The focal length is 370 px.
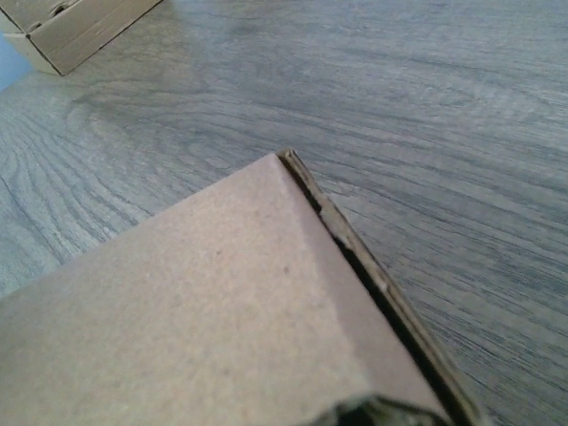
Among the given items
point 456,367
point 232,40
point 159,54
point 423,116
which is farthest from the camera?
point 159,54

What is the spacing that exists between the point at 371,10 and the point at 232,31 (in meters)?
0.134

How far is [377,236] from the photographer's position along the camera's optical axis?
157 millimetres

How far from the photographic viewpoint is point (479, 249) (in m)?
0.138

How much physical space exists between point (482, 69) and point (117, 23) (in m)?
0.447

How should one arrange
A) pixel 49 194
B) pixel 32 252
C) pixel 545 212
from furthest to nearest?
pixel 49 194
pixel 32 252
pixel 545 212

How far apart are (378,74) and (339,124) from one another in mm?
48

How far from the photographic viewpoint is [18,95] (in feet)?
1.521

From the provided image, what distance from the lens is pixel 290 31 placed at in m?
0.306

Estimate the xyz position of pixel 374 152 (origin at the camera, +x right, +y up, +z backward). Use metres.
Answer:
(0.046, 0.031, -0.188)

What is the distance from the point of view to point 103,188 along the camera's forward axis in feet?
0.843

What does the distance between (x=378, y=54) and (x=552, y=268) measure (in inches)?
6.74

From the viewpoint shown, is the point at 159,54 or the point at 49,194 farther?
the point at 159,54

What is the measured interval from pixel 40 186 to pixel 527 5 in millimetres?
360

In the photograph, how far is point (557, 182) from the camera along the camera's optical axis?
0.143m

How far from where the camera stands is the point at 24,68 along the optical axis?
0.537 meters

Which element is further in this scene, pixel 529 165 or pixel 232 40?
pixel 232 40

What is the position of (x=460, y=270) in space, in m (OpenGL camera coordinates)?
(0.065, -0.021, -0.136)

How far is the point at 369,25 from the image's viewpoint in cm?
26.9

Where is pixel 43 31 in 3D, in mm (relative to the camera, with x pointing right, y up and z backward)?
(-271, 205, -417)

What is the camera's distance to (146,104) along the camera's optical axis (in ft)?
1.035

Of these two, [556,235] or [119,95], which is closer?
[556,235]

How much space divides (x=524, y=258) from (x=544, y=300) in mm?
16
